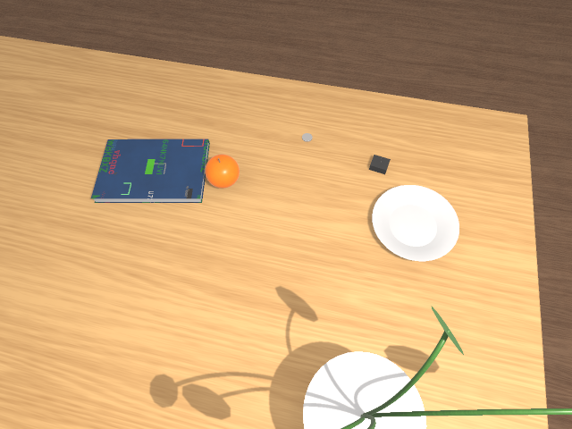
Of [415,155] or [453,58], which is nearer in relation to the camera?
[415,155]

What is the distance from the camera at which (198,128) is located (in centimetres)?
79.5

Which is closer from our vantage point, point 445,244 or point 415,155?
point 445,244

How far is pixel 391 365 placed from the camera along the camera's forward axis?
1.504ft

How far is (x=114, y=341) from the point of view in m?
0.599

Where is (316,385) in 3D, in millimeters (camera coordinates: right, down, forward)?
(36, 198, 450)

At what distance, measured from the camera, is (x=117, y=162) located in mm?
741

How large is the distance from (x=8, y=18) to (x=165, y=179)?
7.205 ft

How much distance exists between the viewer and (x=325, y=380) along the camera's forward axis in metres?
0.453

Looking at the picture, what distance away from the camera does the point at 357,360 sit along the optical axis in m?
0.462

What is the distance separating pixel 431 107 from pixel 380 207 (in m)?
0.279

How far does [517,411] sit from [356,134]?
0.583 meters

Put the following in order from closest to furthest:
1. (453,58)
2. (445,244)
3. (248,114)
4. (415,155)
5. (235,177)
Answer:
(445,244) → (235,177) → (415,155) → (248,114) → (453,58)

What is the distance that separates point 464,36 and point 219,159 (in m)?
1.859

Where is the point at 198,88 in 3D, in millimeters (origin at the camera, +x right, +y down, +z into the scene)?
(-190, -274, 848)

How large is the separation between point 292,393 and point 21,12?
8.543 feet

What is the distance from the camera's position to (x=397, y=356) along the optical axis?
579 millimetres

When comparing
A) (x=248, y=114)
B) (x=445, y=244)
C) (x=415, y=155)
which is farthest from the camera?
(x=248, y=114)

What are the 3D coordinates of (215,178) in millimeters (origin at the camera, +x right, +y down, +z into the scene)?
(-123, -64, 683)

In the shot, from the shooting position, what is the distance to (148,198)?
702mm

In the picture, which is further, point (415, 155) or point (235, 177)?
point (415, 155)

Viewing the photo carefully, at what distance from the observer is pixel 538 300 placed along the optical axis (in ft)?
2.010

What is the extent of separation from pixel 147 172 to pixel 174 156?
57mm
